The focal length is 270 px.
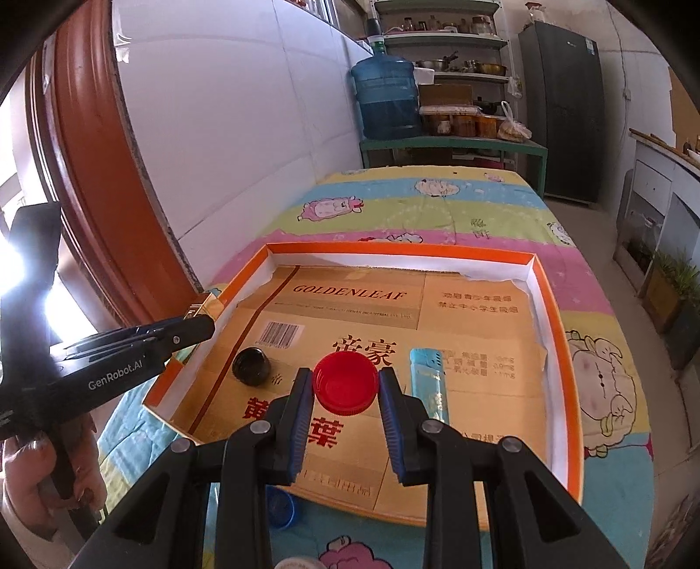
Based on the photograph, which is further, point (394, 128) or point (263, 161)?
point (394, 128)

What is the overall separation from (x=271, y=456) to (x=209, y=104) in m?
0.447

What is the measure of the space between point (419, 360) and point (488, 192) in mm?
404

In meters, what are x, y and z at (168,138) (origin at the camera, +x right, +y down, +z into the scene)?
(-0.229, -0.213, 0.235)

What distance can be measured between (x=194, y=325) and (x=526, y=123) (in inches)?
96.78

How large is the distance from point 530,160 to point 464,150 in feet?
2.340

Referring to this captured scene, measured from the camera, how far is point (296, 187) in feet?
1.814

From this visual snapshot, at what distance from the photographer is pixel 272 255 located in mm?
317

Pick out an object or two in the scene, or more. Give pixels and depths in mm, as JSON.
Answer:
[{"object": "black round lid", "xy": [250, 367], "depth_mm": 199}, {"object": "blue cap", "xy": [280, 508], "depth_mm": 121}, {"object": "gold case", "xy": [201, 307], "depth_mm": 191}, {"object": "white wall", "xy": [219, 131], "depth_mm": 316}, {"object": "blue lighter", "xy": [430, 385], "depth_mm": 160}, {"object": "red bottle cap", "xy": [346, 383], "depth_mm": 121}]

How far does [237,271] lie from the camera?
0.346m

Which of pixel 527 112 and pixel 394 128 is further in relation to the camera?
pixel 527 112

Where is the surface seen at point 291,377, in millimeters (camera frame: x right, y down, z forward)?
(-43, 55, 199)

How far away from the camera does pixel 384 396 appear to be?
0.102 m

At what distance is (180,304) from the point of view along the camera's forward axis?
12.01 inches

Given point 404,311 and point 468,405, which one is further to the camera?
point 404,311

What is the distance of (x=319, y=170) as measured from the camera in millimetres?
657

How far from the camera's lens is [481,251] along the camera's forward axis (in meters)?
0.231

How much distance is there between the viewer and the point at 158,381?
0.576 ft
